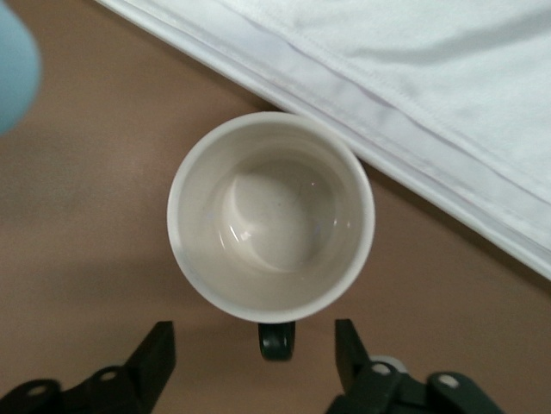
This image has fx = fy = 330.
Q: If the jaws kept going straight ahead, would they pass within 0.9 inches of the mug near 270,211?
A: no
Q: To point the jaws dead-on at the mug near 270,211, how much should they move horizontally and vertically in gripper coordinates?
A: right 0.3 inches / up 2.0 inches
